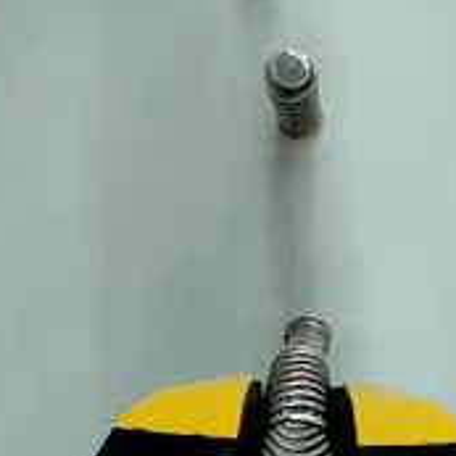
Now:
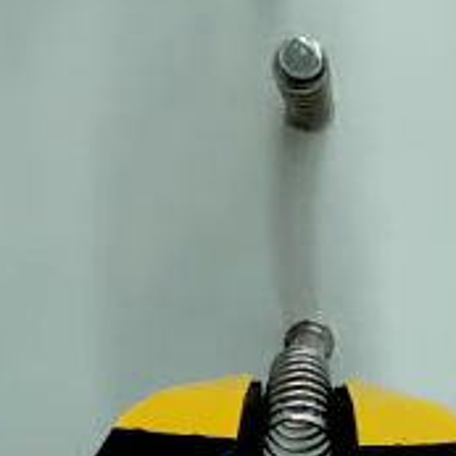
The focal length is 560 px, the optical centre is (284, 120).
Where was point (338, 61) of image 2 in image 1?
[327, 72]
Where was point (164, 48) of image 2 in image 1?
[161, 66]
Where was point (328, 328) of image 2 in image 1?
[326, 324]
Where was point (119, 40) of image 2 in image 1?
[118, 59]
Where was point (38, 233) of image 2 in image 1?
[44, 246]
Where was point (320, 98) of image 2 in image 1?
[308, 107]
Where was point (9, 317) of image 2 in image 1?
[18, 328]
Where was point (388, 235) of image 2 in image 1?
[380, 239]
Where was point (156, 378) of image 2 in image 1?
[161, 382]
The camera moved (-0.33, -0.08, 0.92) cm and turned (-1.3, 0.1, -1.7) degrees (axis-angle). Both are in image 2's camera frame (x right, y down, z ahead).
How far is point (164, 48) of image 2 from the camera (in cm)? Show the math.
Match in image 1: (161, 66)
Lens distortion: small
Corrected for the turn = (161, 66) rotated by (1.3, -0.1, 1.7) degrees = (162, 49)
Shift in x = 162 − 164 = -2 px, too small to triangulate
Depth by eye ≈ 21.2 cm
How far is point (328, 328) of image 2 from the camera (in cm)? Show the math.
Match in image 1: (326, 324)
Lens distortion: too large to triangulate
Depth by eye ≈ 18.5 cm
